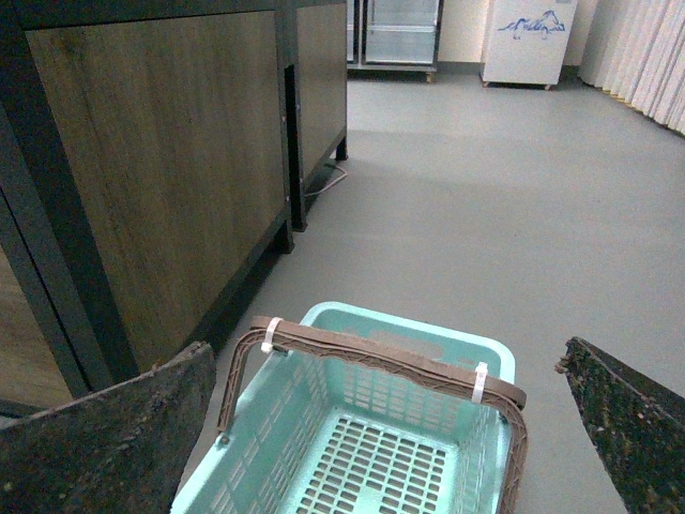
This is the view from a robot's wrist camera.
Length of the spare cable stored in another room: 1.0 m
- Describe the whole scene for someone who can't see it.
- A pale green plastic basket with a brown handle sits near the camera, between two dark, speckled gripper fingers, above a plain gray floor. Wood-paneled units with dark frames run along the left side. In the background are a glass-fronted case, a white box-like unit with a blue mountain-like drawing, and a pale pleated curtain.
- Camera-to-dark wooden cabinet located at column 160, row 171 range? Reply in plain English.
- Roughly 53 cm from the viewpoint.
- Which lies at a shorter distance from the camera: the surface at column 39, row 265 or the surface at column 127, row 280? Reply in plain English.
- The surface at column 39, row 265, it seems.
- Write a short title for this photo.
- Gripper Over a Green Shopping Basket
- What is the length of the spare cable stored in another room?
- The spare cable is 1.0 m long.
- How far apart, point to point, are the surface at column 617, row 381 and the dark wooden cabinet located at column 160, row 171? Reply in plain English.
- That's roughly 55 cm.
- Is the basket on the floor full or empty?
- The basket is empty.
